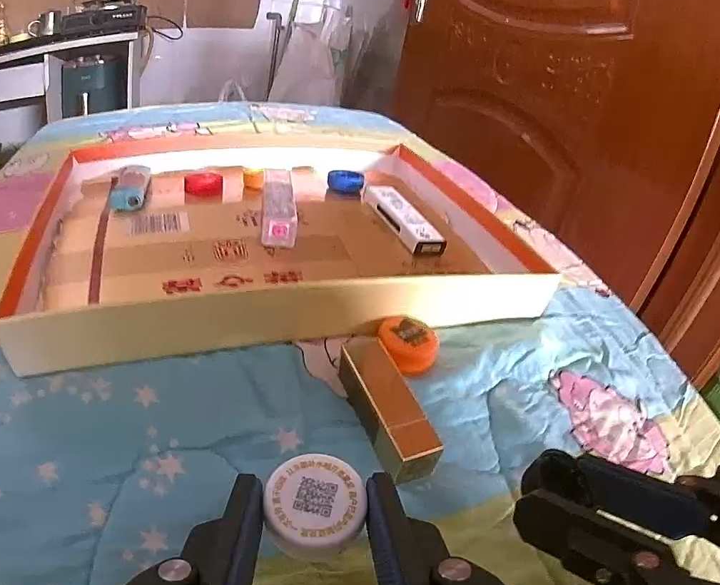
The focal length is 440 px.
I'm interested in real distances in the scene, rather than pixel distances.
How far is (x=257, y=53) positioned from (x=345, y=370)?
6.885 feet

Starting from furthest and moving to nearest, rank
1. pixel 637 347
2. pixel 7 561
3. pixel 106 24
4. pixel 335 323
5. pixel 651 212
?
pixel 106 24 > pixel 651 212 > pixel 637 347 > pixel 335 323 > pixel 7 561

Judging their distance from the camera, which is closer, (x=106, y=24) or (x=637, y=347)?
(x=637, y=347)

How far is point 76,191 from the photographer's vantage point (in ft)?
0.951

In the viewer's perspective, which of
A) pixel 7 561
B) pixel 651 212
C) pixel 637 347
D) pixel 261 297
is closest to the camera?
pixel 7 561

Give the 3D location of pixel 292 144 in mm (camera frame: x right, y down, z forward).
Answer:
(-56, -134, 374)

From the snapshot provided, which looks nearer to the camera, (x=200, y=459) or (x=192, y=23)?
(x=200, y=459)

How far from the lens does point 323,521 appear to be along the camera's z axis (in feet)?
0.341

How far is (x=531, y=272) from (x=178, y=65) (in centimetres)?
200.9

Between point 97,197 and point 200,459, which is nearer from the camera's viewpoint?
point 200,459

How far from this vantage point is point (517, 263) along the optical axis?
0.938ft

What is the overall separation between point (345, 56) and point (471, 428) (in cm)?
156.1

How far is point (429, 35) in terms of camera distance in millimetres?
940

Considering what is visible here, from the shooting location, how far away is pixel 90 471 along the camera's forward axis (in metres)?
0.125

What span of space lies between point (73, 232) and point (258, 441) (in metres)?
0.192

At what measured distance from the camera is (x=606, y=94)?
21.99 inches

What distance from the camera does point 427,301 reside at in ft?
0.720

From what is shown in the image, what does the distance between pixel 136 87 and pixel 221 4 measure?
0.616m

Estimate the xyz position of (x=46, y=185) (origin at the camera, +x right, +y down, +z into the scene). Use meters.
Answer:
(-0.266, -0.108, 0.305)

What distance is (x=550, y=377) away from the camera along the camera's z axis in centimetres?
22.2

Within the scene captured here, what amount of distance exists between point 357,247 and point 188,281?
109mm

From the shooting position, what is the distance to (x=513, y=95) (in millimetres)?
743

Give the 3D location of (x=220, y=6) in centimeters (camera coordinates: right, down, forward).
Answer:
(-59.3, -138.7, 166.9)
